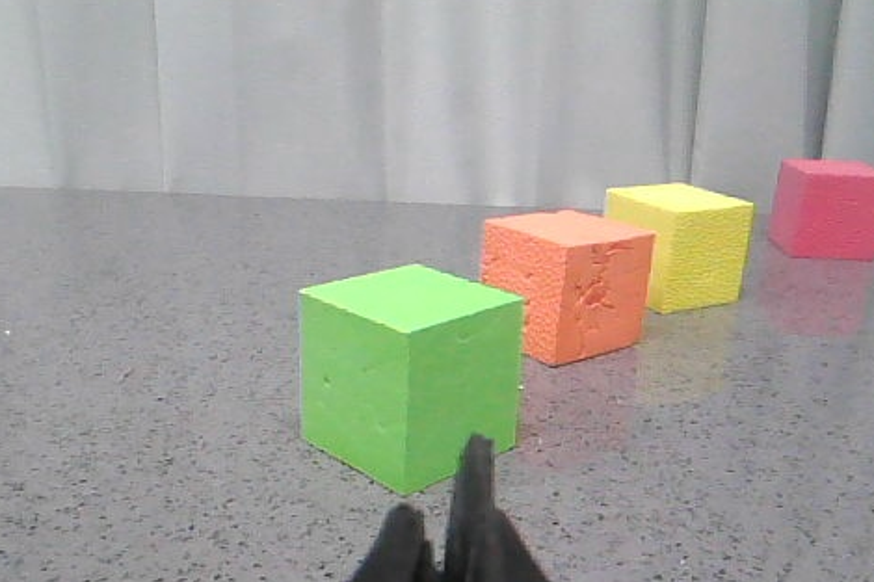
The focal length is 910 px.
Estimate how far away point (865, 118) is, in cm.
75.3
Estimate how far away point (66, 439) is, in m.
0.350
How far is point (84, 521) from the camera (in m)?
0.297
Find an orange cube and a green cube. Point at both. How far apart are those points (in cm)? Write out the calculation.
Orange cube: at (577, 266), depth: about 42.4 cm
Green cube: at (411, 350), depth: about 30.1 cm
Offset in the image plane: about 8.2 cm
Depth offset = 42.4 - 30.1 = 12.3 cm
Straight-line distance = sqrt(offset in the image plane^2 + depth offset^2) = sqrt(8.2^2 + 12.3^2) = 14.8 cm
